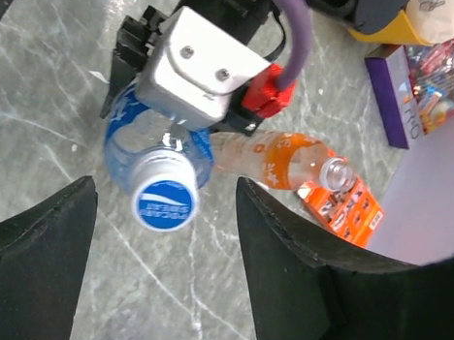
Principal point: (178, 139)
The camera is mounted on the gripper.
Q1. Measured from the camera, what are the coordinates of the blue label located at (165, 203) along x right, y up, z backward? Please use mm.
A1. (-5, -28, -165)

